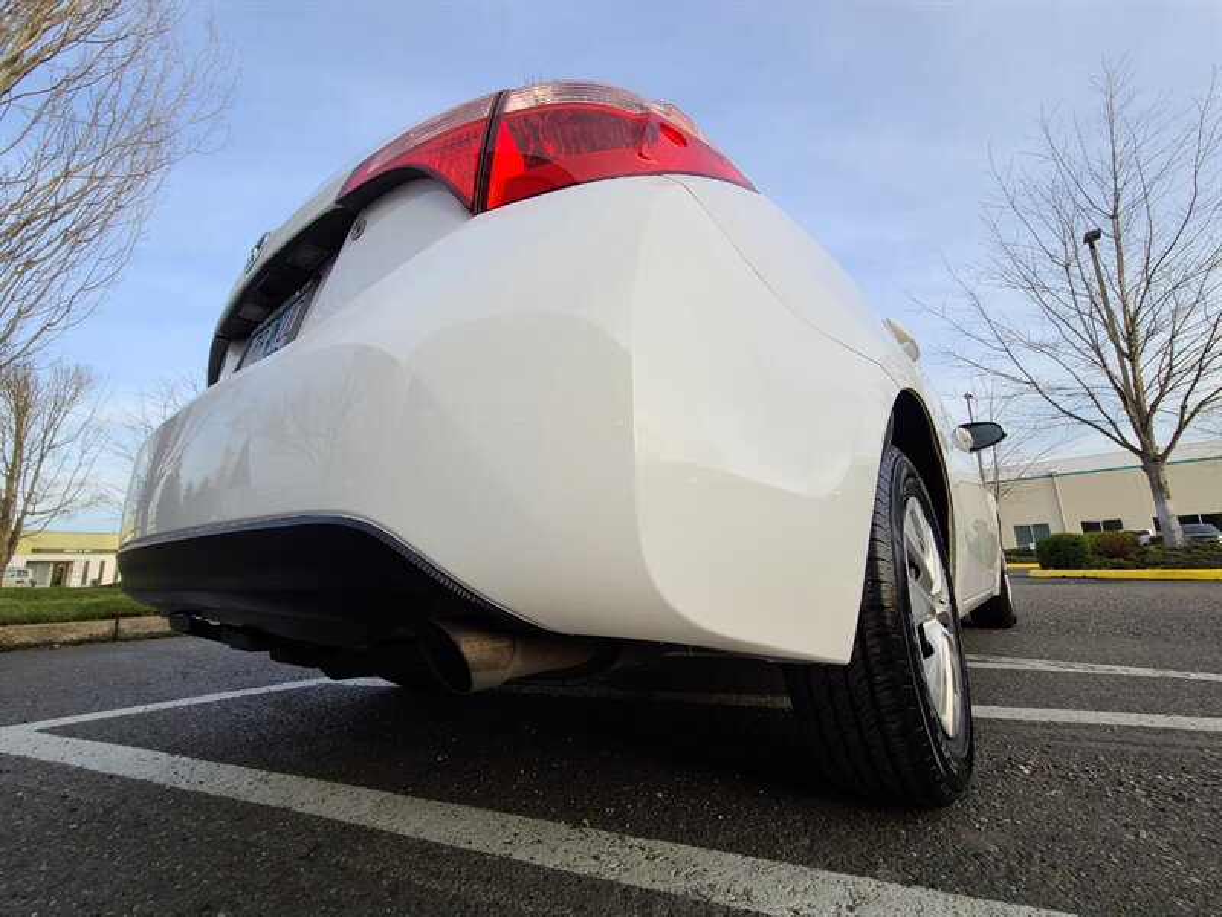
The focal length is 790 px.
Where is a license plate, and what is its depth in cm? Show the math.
Location: (277, 327)
Edge pixels: (240, 369), (313, 285)
Span in pixels = √((313 − 240)² + (369 − 285)²) = 111 px
True span ≈ 18.8 cm
Distance from the camera = focal length × true span / span in pixels = 790 × 18.8 / 111 = 133.8 cm
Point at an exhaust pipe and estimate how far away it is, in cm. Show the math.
Location: (497, 654)
Edge pixels: (422, 653), (604, 653)
Span in pixels = 604 − 422 = 182 px
True span ≈ 21.3 cm
Distance from the camera = focal length × true span / span in pixels = 790 × 21.3 / 182 = 92.5 cm
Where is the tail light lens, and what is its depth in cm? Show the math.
Location: (544, 145)
Edge pixels: (349, 176), (721, 155)
Span in pixels = √((721 − 349)² + (176 − 155)²) = 373 px
True span ≈ 46.9 cm
Distance from the camera = focal length × true span / span in pixels = 790 × 46.9 / 373 = 99.3 cm
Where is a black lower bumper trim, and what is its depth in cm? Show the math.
Location: (300, 581)
Edge pixels: (119, 563), (532, 627)
Span in pixels = √((532 − 119)² + (627 − 563)²) = 418 px
True span ≈ 51.1 cm
Distance from the camera = focal length × true span / span in pixels = 790 × 51.1 / 418 = 96.6 cm
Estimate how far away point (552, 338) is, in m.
0.820
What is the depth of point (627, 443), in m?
0.778
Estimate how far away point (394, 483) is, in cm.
85.6
